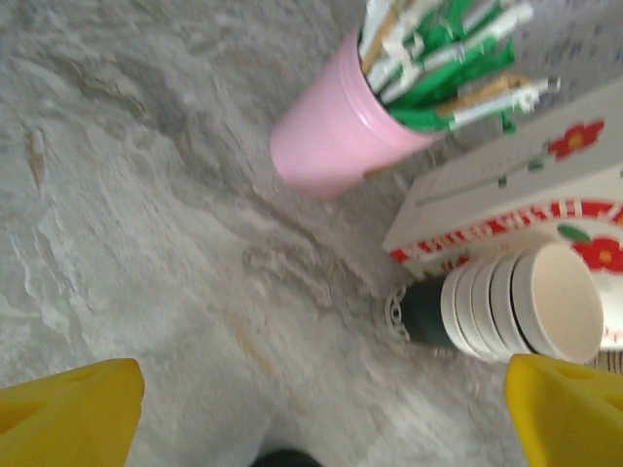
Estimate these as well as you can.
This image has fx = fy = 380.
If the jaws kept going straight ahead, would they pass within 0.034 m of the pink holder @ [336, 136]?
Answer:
Yes.
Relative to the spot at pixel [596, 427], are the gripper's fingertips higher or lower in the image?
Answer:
In the image, the gripper's fingertips appear higher than the spot at pixel [596, 427].
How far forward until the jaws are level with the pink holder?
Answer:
The pink holder: 0.243 m.
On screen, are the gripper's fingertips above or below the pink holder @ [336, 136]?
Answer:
In the photo, the gripper's fingertips are below the pink holder @ [336, 136].
